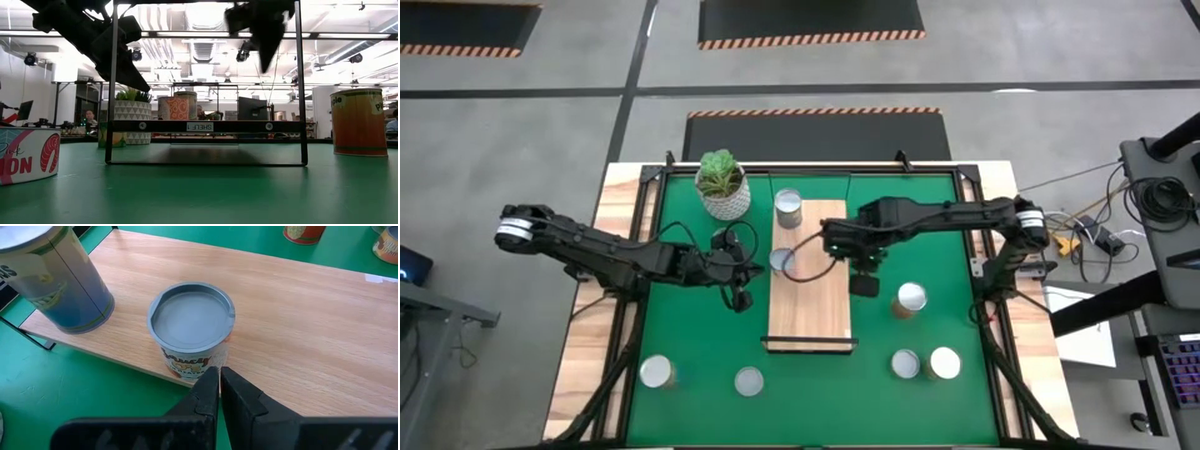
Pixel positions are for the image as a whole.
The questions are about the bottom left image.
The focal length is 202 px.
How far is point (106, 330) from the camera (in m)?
0.21
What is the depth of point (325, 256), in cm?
32.8
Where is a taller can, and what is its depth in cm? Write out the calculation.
Position in the image: (59, 279)
Opposite edges: (20, 293), (87, 254)
Apparent size = sqrt((87 - 20)^2 + (293 - 254)^2) = 78 px
Physical size: about 6.1 cm
Distance from the camera = focal length * physical size / apparent size = 202 * 6.1 / 78 = 15.8 cm
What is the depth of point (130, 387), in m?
0.22
